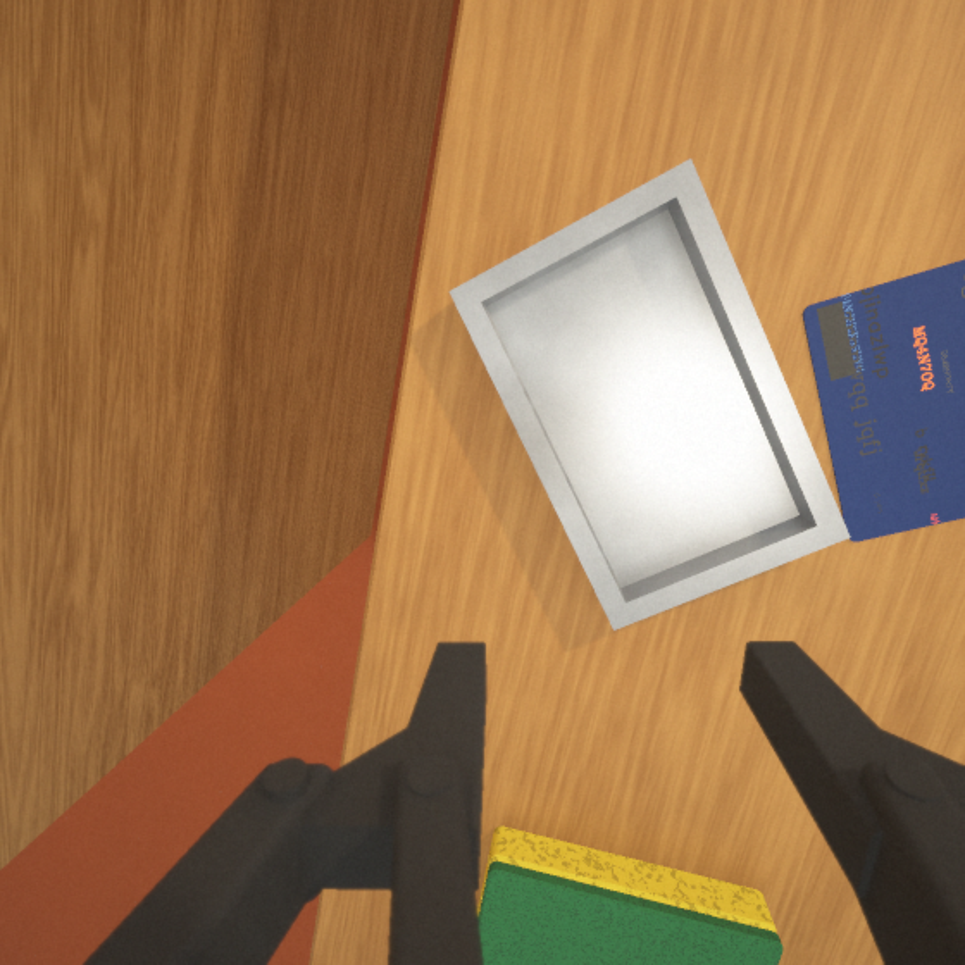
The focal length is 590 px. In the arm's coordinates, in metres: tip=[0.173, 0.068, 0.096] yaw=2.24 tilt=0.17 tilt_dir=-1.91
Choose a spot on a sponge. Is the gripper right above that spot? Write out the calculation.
Sponge: at (612, 910)
Where the gripper would land: (581, 488)
Offset right in the picture ≈ 0.014 m
Offset up in the picture ≈ -0.161 m
Picture right, in the arm's axes = (cos(yaw), sin(yaw)) = (cos(2.24), sin(2.24)) = (-0.620, 0.784)
Picture up, in the arm's axes = (-sin(yaw), cos(yaw)) = (-0.784, -0.620)
Move = offset right * picture right + offset up * picture up = 0.014 * (-0.620, 0.784) + (-0.161) * (-0.784, -0.620) = (0.118, 0.111) m
New position = tip + move = (0.173, 0.068) + (0.118, 0.111) = (0.291, 0.179) m
Length of the move = sqrt(0.118^2 + 0.111^2) = 0.162 m
Lined up (within 0.02 m)? 0.162 >= 0.02, so no
